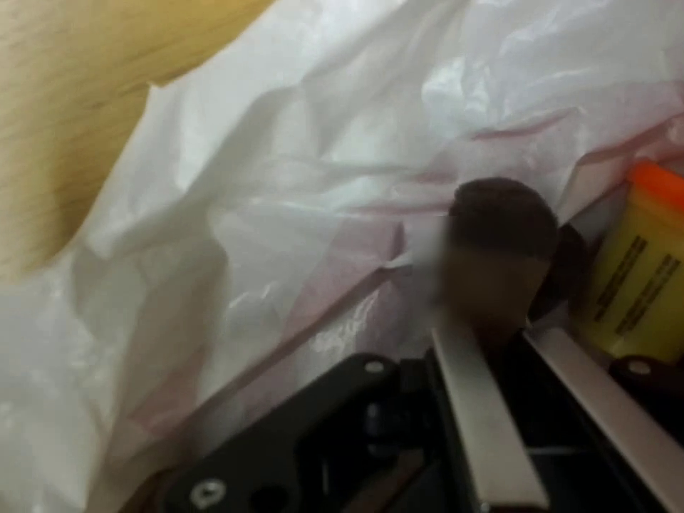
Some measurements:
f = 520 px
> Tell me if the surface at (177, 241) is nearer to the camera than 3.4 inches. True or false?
false
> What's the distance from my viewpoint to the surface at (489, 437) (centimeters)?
It's about 8.6 centimeters away.
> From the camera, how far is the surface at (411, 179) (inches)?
I'd say 6.4 inches.
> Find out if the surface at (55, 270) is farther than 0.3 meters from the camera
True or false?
false
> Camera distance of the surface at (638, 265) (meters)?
Close to 0.138 meters.
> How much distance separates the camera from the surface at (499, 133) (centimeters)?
Depth: 15.6 centimeters.
